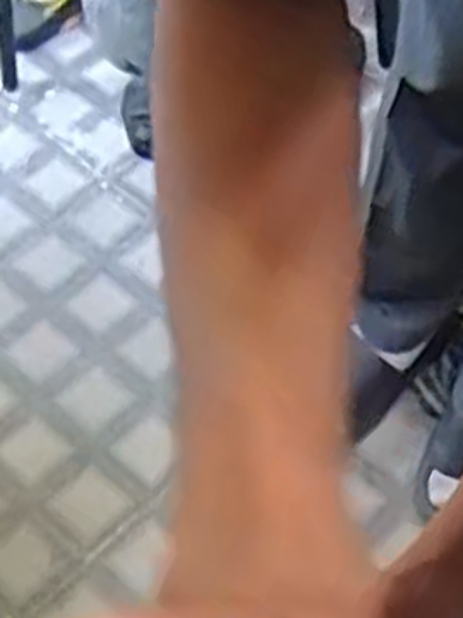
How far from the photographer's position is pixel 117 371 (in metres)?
1.264

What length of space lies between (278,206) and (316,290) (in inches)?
1.33

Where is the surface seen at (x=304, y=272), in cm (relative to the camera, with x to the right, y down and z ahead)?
(2.1, -1.1, 31.3)

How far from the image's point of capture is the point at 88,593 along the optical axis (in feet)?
3.515

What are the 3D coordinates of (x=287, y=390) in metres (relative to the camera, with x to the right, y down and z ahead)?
(0.015, 0.022, 0.283)

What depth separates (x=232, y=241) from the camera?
12.64 inches

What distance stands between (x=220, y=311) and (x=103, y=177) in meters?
1.167

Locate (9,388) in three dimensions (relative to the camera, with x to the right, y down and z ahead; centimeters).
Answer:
(-27.0, 9.7, 124.5)

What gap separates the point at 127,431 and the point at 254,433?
3.084ft

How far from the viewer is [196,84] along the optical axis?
14.20 inches

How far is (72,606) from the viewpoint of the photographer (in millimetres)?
1062

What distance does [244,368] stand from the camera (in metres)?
0.291

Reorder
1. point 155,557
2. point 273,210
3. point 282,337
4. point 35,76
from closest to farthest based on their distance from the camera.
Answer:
point 282,337 → point 273,210 → point 155,557 → point 35,76

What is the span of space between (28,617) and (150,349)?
1.209 feet

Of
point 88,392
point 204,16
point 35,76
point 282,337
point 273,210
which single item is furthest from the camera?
point 35,76

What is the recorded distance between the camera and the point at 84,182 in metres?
1.450

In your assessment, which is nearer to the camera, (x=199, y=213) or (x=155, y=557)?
(x=199, y=213)

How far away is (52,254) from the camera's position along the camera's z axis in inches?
54.09

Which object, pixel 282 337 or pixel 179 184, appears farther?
pixel 179 184

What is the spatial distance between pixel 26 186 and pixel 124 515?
20.91 inches

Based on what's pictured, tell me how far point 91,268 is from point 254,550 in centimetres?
114.5

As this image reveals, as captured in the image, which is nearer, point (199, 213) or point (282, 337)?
point (282, 337)

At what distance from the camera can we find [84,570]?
1086 millimetres
